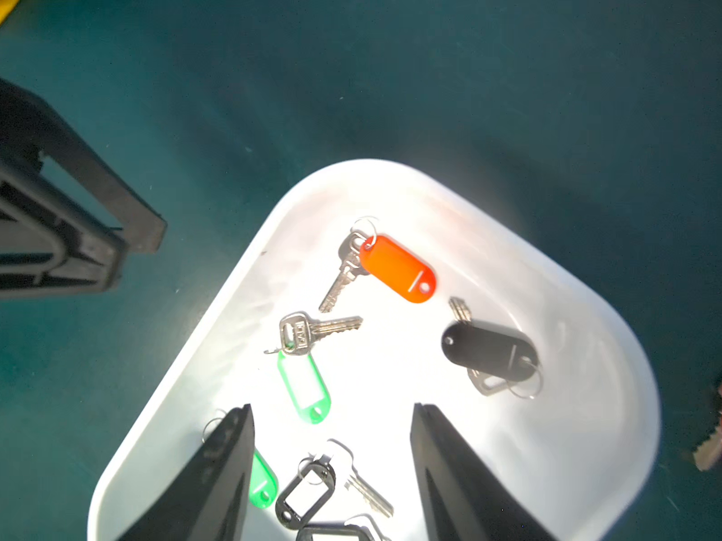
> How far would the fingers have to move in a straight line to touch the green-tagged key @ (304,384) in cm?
10.3 cm
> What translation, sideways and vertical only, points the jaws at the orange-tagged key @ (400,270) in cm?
right: 3.9 cm, then up: 0.5 cm
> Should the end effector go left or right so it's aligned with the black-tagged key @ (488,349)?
right
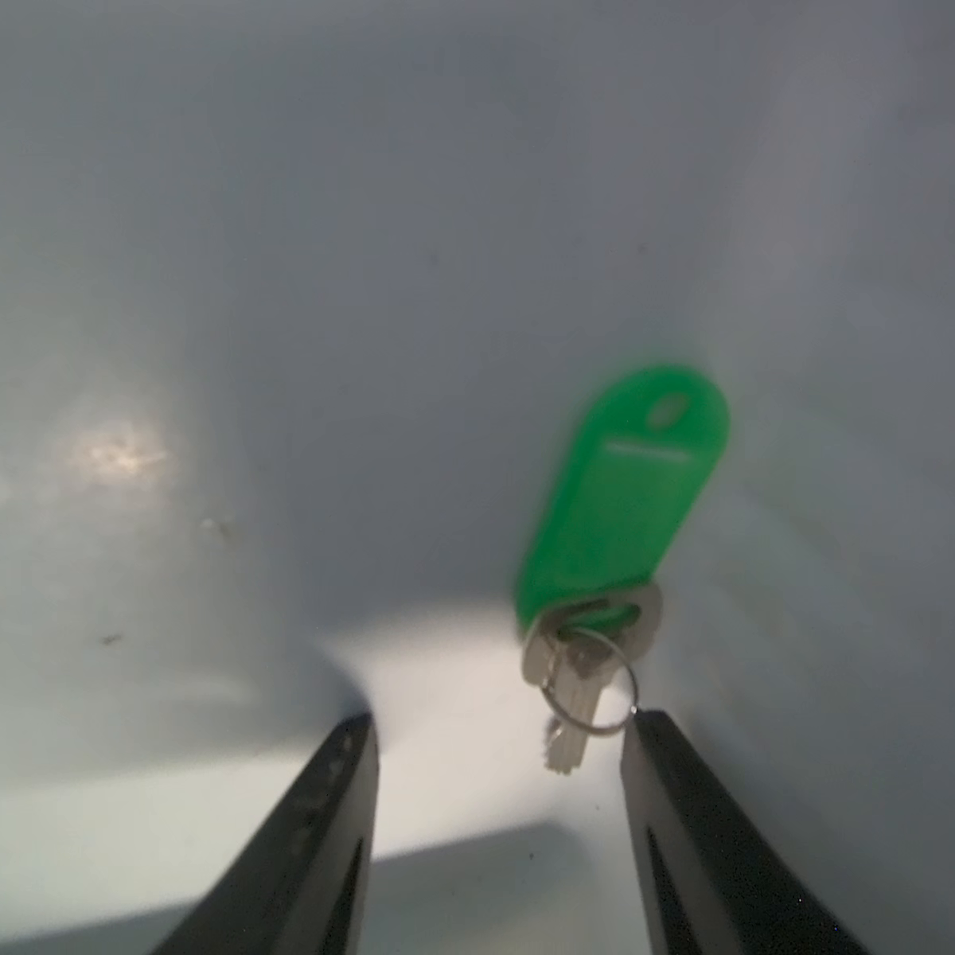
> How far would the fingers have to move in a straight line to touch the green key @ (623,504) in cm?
5.1 cm
